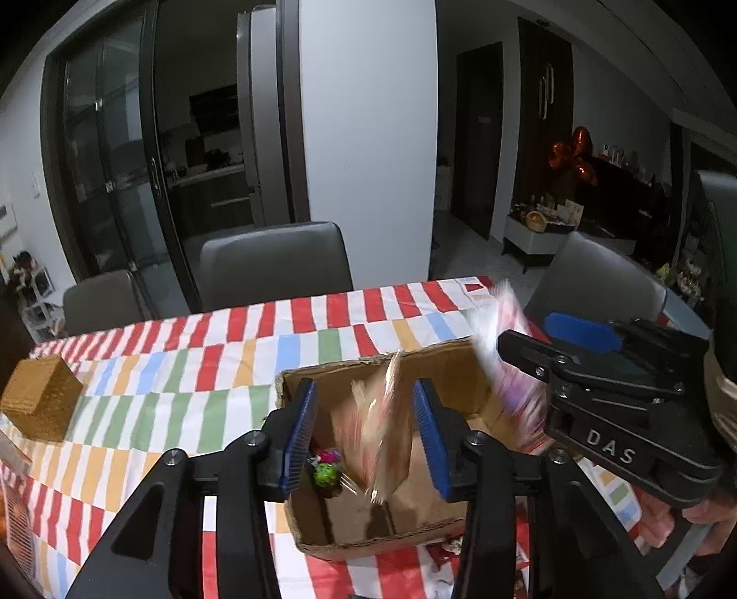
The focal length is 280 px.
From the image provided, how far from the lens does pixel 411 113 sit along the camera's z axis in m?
0.989

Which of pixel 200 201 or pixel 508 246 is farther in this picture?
pixel 200 201

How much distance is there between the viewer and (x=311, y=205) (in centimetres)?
117.8

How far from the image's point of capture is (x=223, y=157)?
2667 mm

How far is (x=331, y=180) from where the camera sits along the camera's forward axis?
1124 mm

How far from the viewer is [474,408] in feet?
1.058

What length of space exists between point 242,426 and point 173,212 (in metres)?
1.333

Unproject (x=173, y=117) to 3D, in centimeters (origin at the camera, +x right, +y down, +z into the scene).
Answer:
(-217.3, -222.4, 207.3)

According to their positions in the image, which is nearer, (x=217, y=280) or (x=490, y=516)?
(x=490, y=516)

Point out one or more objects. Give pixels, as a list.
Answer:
- open cardboard box (369,539)
- blurred tan snack packet (387,429)

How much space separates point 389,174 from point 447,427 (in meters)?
1.259

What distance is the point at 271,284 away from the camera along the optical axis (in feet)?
2.109

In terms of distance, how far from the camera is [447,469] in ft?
0.219

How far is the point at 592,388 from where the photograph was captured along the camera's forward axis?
82 mm

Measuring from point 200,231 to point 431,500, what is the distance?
11.536 feet

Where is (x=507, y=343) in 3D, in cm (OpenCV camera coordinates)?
(8.0, 1.7, 14.4)

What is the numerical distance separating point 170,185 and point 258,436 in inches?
138.53

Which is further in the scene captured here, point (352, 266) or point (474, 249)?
point (474, 249)
